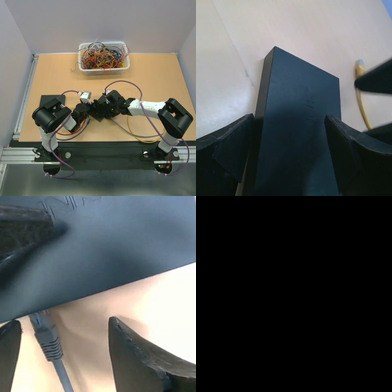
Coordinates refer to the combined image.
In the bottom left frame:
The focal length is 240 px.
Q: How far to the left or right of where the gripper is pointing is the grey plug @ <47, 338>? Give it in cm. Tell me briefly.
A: Roughly 1 cm left for the grey plug @ <47, 338>.
